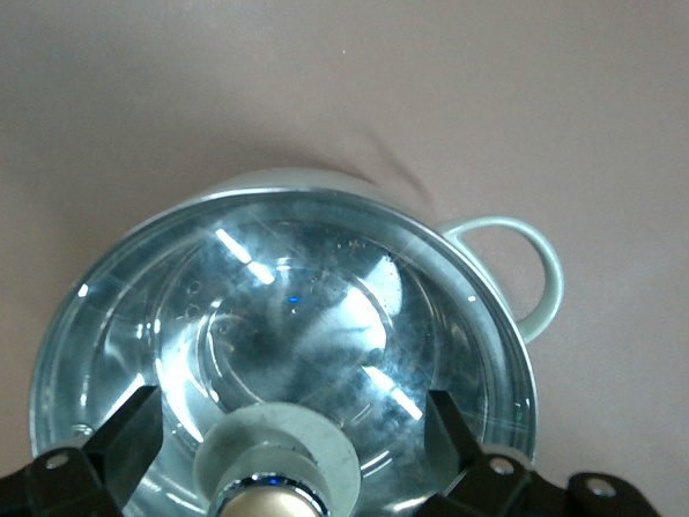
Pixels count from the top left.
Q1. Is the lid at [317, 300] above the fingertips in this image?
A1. yes

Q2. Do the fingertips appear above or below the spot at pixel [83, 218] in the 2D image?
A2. below

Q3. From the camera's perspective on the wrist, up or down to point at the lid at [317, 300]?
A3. up

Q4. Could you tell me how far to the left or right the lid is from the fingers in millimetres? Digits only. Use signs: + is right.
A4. 7

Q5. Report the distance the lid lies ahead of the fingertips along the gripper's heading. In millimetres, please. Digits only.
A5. 77

